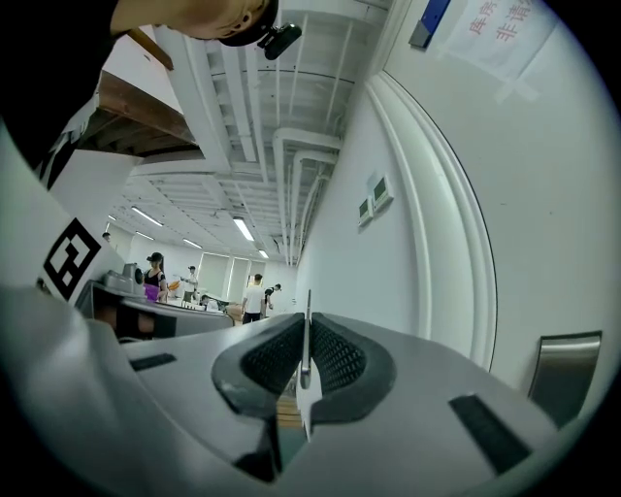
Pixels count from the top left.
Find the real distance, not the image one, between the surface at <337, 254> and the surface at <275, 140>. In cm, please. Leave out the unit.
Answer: 95.0
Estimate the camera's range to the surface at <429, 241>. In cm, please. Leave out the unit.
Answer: 19.8
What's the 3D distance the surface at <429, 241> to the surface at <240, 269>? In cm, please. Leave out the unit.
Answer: 435.6
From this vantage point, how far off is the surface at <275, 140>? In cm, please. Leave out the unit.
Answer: 96.4
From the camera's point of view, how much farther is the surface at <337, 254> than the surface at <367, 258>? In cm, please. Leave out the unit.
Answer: 36.4
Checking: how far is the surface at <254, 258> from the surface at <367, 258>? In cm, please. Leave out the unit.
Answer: 400.3
